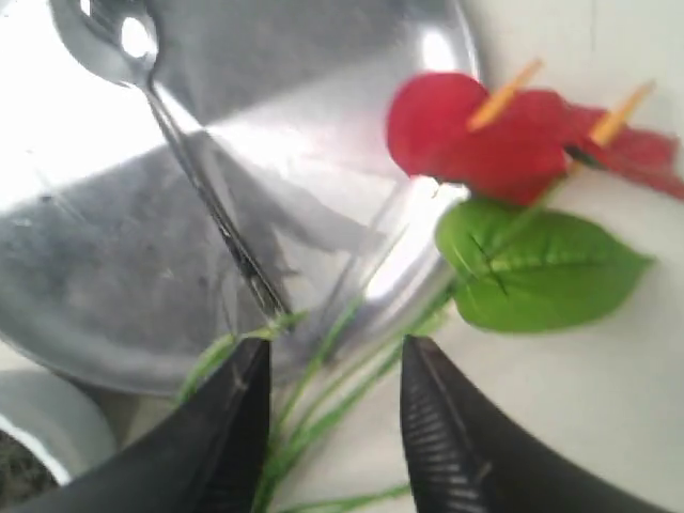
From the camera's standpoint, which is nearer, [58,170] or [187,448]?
[187,448]

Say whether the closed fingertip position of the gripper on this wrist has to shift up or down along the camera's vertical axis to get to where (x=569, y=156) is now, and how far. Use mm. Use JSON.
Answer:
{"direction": "up", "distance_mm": 62}

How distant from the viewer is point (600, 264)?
22.6 centimetres

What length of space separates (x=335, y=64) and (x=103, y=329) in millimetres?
164

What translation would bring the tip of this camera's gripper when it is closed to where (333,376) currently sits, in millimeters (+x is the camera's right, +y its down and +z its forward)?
(-3, 39, 145)

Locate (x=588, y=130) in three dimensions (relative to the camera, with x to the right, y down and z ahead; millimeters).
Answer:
(97, -41, 207)

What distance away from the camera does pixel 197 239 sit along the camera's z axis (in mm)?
246

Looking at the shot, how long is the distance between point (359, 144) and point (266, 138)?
0.142ft

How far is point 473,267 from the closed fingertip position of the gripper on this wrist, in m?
0.121

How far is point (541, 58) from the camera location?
252mm

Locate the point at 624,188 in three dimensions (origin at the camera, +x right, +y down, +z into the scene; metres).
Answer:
(0.140, -0.023, 0.262)

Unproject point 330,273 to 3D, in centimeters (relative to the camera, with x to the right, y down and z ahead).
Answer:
(-0.5, 1.8, 25.7)

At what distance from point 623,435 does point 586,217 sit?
0.117 meters

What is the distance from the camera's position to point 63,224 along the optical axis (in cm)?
24.2

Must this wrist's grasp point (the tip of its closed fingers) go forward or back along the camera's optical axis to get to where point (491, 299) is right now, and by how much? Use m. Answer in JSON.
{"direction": "forward", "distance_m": 0.102}

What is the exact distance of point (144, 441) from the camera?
76 mm

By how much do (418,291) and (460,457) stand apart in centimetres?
18.3

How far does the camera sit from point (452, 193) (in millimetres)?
245

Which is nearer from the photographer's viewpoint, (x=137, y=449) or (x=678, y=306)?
(x=137, y=449)

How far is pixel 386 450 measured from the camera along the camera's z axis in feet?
0.897

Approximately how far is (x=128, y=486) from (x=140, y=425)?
21.6cm

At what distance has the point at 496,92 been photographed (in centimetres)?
25.1

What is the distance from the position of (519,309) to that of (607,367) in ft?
0.291

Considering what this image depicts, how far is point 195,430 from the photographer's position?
0.078 m
